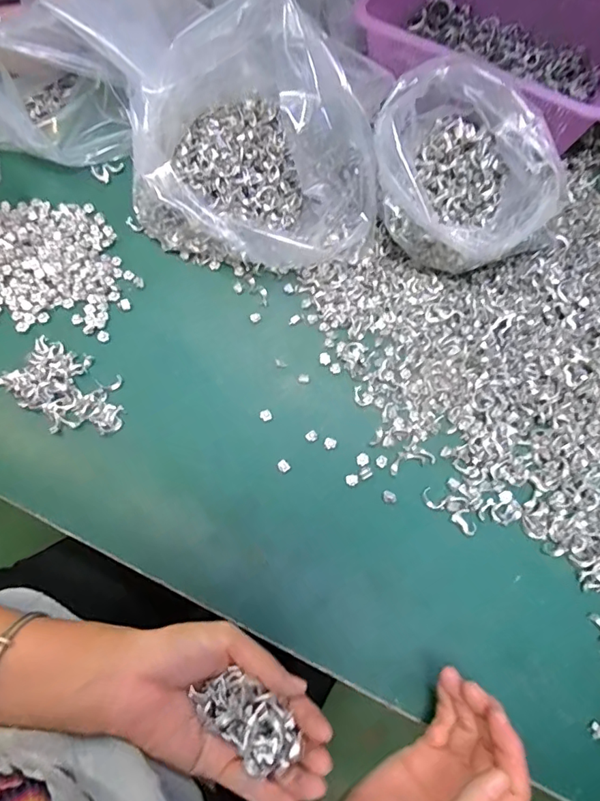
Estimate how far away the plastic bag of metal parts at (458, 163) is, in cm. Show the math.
Opposite edges: (456, 53), (456, 274)
Real size ≈ 19.0 cm
Apparent size = 274 - 53 = 221 px
Focal length ≈ 500 px
Distance from the camera = focal length × real size / apparent size = 500 × 19.0 / 221 = 43.0 cm
